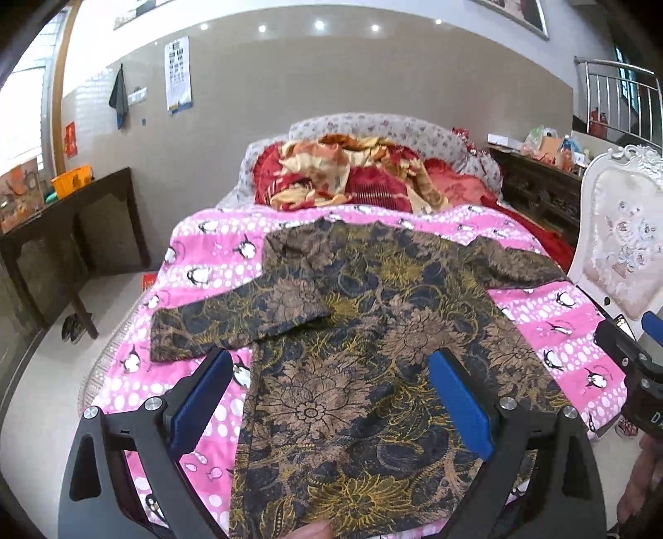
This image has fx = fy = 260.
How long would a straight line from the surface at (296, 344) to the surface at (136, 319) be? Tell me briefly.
The estimated distance from the surface at (136, 319) to the surface at (296, 344) is 308 mm.
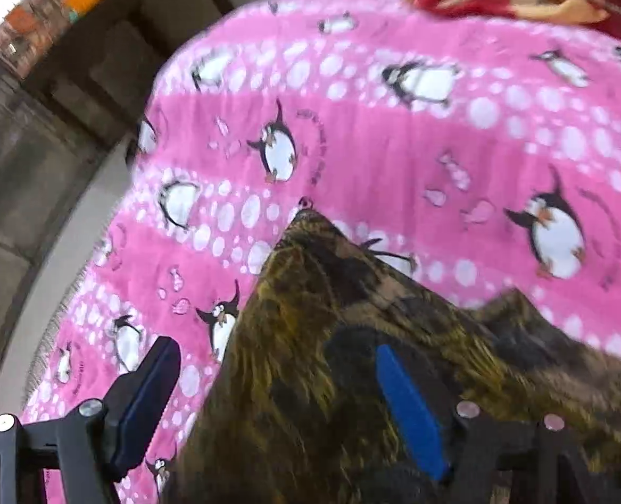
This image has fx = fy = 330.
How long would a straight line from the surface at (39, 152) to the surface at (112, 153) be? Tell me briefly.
The estimated distance from the surface at (112, 153) to the surface at (39, 152) is 517 mm.
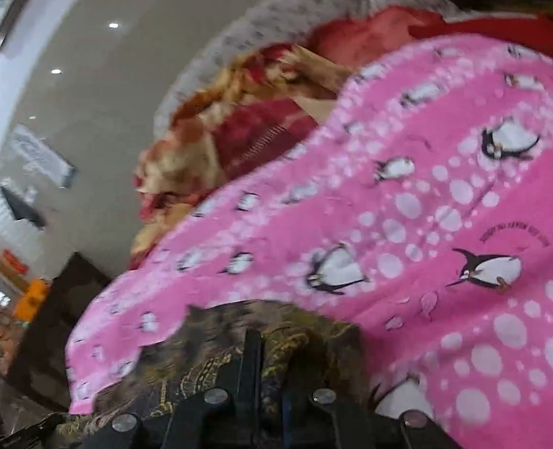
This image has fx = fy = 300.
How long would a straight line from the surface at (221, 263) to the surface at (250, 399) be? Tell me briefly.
The estimated distance from the surface at (250, 399) to the surface at (221, 263) is 276 mm.
